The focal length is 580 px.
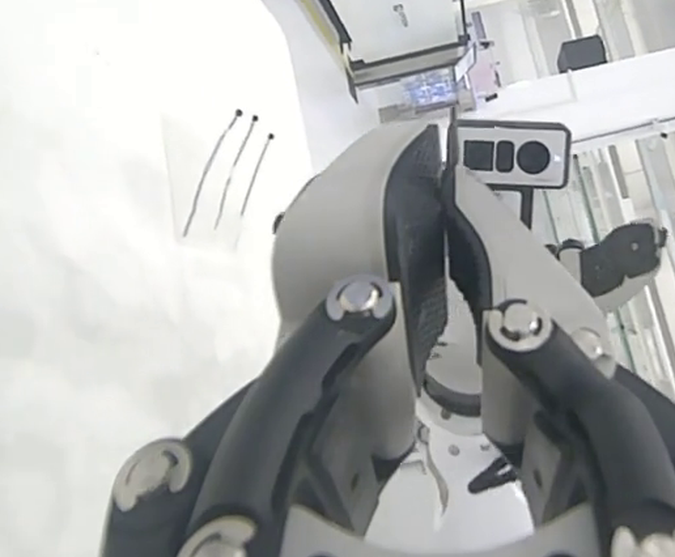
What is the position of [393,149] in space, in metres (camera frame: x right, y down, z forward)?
(0.011, -0.025, 0.106)

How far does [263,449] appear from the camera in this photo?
79 millimetres

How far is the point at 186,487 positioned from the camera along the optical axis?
81 mm

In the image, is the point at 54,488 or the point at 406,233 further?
the point at 54,488

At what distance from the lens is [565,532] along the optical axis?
0.07 m

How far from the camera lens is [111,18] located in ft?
1.18

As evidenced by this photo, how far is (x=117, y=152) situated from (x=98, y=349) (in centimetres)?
10.9

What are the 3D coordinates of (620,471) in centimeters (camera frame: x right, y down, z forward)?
(3.2, 2.1, 6.7)

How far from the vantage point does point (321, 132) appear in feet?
8.40

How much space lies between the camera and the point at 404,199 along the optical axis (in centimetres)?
10.5

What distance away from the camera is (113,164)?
1.144 ft

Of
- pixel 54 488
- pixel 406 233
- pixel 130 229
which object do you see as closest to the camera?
pixel 406 233

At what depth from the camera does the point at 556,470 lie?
79mm

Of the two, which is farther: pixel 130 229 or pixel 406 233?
pixel 130 229

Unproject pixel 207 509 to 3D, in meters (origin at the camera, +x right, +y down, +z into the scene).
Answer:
(-0.013, 0.023, 0.074)

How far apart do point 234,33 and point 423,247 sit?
0.50m

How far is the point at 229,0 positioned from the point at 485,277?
1.732 feet

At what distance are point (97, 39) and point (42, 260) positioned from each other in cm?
13.7

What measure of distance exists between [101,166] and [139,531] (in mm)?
297

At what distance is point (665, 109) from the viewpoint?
2.69 metres

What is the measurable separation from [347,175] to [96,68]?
0.29 m

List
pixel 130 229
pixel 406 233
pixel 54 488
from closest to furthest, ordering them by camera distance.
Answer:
pixel 406 233
pixel 54 488
pixel 130 229

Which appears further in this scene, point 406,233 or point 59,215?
point 59,215
